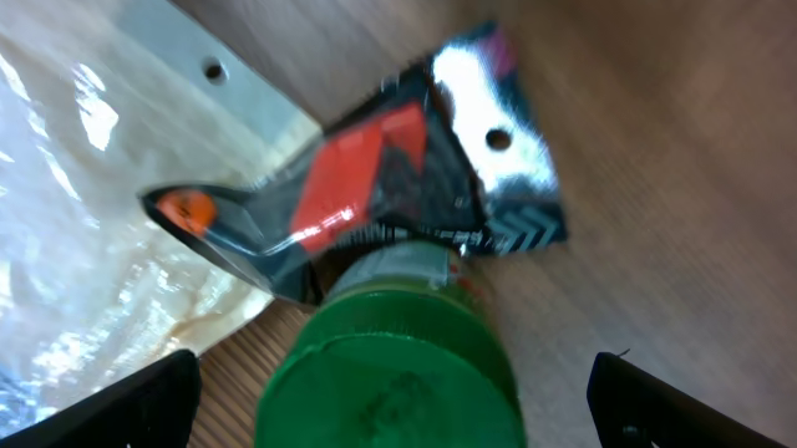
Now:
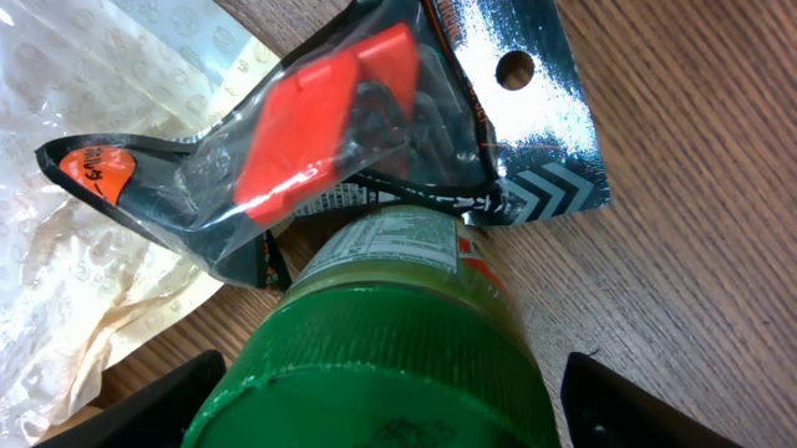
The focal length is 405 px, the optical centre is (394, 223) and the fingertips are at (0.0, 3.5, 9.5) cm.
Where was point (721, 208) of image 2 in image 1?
[663, 241]
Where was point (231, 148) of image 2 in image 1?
[285, 194]
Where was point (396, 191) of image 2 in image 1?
[409, 227]
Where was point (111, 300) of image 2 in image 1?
[181, 315]
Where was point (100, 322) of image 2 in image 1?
[170, 333]
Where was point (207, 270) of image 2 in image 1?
[267, 285]
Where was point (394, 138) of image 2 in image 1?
[409, 189]
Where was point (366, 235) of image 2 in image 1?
[381, 261]
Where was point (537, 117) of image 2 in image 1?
[513, 173]
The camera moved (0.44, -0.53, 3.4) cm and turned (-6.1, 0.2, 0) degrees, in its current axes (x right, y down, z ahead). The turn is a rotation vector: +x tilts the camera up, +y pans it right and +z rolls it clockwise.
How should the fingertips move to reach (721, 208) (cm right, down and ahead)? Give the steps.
Same point in image 1: (663, 241)
Lens distortion: small
Without the rotation = (663, 241) rotated by (6.1, -0.2, 0) degrees = (661, 198)
Parallax in x = 661 - 721 = -60 px
Pixels from centre = 661 - 394 = 267 px
Depth = (focal length * move right - pixels from centre * move ahead) / parallax = (405 * 0.44 - 267 * 3.4) / (-60) = (178.2 - 907.8) / (-60) = -729.6 / (-60) = 12.2 cm
Right of the camera: about 10.0 cm
Down from the camera: about -0.5 cm
From the fingertips = (right, down, depth) - fingertips = (10.0, -0.5, 12.2) - (0.0, 3.5, 9.5) = (10.0, -4.0, 2.7) cm
Is that point where the fingertips would close? no
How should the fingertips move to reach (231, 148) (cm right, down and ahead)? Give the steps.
Same point in image 1: (285, 194)
Lens distortion: small
Without the rotation = (285, 194) rotated by (6.1, -0.2, 0) degrees = (282, 150)
Parallax in x = 282 - 231 = 51 px
Pixels from centre = 282 - 394 = -112 px
Depth = (focal length * move right - pixels from centre * move ahead) / parallax = (405 * 0.44 - (-112) * 3.4) / 51 = (178.2 - (-380.8)) / 51 = 559 / 51 = 11.0 cm
Right of the camera = (x - centre x) * depth / focal length = (231 - 394) * 11.0 / 405 = -4.4 cm
Down from the camera = (y - centre y) * depth / focal length = (148 - 223) * 11.0 / 405 = -2.0 cm
From the fingertips = (right, down, depth) - fingertips = (-4.4, -2.0, 11.0) - (0.0, 3.5, 9.5) = (-4.4, -5.5, 1.5) cm
Is that point where the fingertips would close? no
